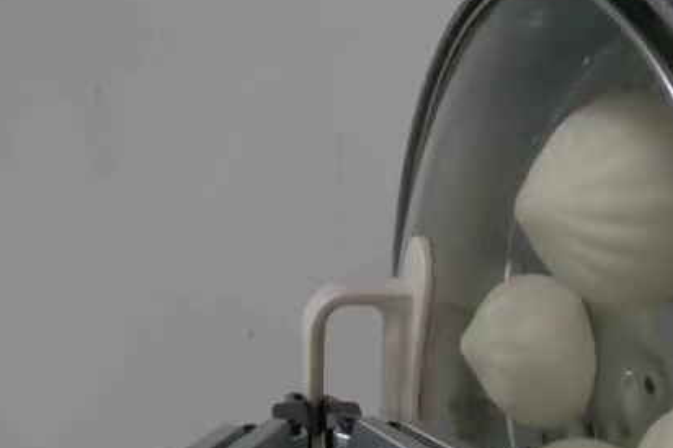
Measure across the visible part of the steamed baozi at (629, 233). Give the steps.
Actual size: about 7.3 cm
Opposite edges: (567, 117), (663, 297)
Size in pixels = sqrt((663 - 567)^2 + (297 - 117)^2) = 204 px
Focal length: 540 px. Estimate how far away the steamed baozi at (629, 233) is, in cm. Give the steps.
Depth = focal length * actual size / size in pixels = 540 * 7.3 / 204 = 19.3 cm
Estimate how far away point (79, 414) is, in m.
0.54
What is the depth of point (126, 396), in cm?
54.0
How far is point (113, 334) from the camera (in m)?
0.53
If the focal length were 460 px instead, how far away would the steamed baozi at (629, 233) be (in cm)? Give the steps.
Depth = focal length * actual size / size in pixels = 460 * 7.3 / 204 = 16.5 cm
